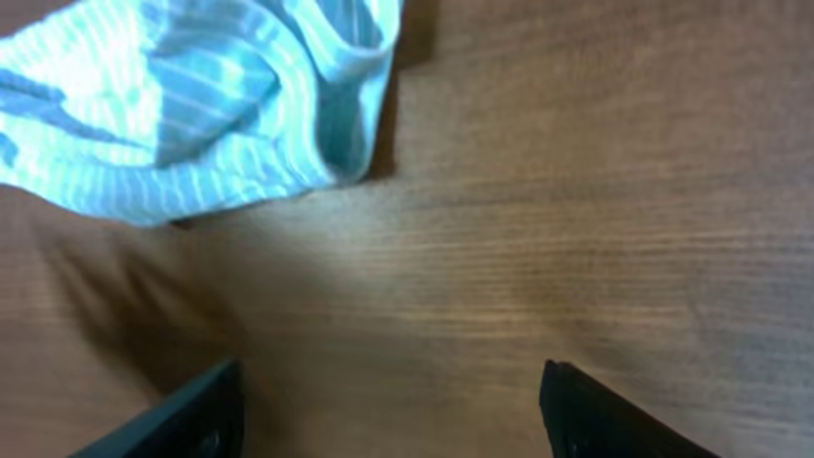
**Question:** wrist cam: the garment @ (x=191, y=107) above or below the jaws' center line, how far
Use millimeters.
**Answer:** Offset is 46 millimetres up.

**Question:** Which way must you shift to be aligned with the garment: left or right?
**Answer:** It's left for the garment.

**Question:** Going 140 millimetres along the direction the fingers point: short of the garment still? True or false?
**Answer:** false

